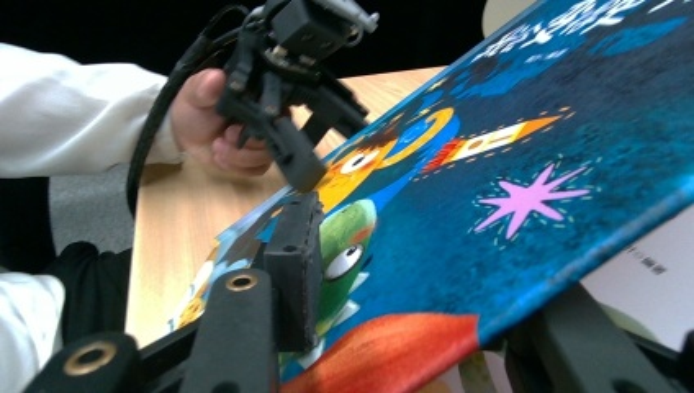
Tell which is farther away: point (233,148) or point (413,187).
The farther one is point (233,148).
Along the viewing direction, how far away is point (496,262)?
Depth: 6.5 cm.
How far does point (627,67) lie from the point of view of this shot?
8.5 cm, roughly.
